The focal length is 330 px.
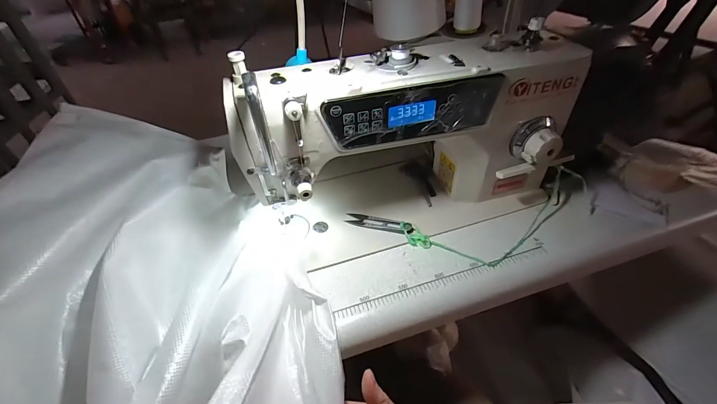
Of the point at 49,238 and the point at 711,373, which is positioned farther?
the point at 711,373

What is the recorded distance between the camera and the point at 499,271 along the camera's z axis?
0.42m

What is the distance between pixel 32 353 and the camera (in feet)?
1.01

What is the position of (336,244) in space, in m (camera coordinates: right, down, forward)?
(-0.030, 0.059, 0.468)

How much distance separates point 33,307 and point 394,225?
40.3 centimetres

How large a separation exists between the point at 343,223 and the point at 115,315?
28.7 centimetres

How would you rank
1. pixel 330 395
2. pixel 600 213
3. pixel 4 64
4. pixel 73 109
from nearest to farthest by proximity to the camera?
pixel 330 395
pixel 600 213
pixel 73 109
pixel 4 64

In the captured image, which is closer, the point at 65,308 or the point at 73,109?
the point at 65,308

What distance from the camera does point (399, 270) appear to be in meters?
0.43

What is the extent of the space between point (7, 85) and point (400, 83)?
1.76 m

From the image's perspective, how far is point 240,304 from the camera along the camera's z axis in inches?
14.17

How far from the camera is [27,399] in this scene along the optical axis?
29.4 centimetres

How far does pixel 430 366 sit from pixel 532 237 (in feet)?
0.84

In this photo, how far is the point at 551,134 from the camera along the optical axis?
416 mm

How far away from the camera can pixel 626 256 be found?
0.43 m

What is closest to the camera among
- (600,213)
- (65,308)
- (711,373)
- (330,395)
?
(330,395)

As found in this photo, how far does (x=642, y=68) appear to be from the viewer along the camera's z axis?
43.6 centimetres

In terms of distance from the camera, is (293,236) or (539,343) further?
(539,343)

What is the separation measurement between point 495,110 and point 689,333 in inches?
26.17

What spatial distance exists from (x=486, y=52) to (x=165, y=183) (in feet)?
1.47

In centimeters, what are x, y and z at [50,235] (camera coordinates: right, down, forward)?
(-32.1, 3.5, 35.0)

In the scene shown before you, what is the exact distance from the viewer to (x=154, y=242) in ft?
1.30

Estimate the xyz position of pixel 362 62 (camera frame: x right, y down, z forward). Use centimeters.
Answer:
(0.5, -16.0, 38.4)
